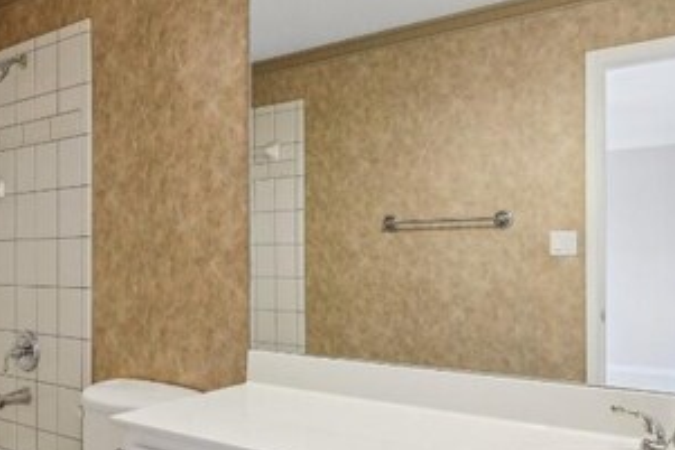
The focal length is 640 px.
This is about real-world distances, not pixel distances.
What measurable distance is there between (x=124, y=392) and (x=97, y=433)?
0.15m

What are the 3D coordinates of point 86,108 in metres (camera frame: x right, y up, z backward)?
(-0.95, 0.44, -2.39)

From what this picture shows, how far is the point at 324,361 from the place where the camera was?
1785 mm

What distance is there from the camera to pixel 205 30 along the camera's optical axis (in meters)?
2.08

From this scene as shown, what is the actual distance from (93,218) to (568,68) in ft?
5.54

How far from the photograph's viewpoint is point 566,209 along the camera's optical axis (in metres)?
1.50

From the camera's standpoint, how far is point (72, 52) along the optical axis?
2.44m

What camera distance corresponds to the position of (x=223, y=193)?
2002 mm

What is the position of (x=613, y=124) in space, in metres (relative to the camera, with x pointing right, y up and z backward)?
(0.60, 0.22, -1.48)

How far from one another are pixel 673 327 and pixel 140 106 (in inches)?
68.8

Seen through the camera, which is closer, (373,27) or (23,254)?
(373,27)

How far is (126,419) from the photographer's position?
1431 mm

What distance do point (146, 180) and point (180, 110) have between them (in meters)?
0.27

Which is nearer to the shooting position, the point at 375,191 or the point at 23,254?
the point at 375,191

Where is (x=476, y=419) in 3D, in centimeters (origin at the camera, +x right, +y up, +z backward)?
(32, -46, -151)

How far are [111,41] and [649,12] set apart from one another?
68.7 inches

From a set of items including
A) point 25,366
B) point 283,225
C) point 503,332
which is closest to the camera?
point 503,332

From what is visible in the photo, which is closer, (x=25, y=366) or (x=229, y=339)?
(x=229, y=339)

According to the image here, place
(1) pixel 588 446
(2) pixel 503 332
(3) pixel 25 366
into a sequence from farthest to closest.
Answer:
1. (3) pixel 25 366
2. (2) pixel 503 332
3. (1) pixel 588 446

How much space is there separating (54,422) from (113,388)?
1.91 ft

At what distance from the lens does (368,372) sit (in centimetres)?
171

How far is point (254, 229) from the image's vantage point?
193 centimetres

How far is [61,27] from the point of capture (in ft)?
8.21
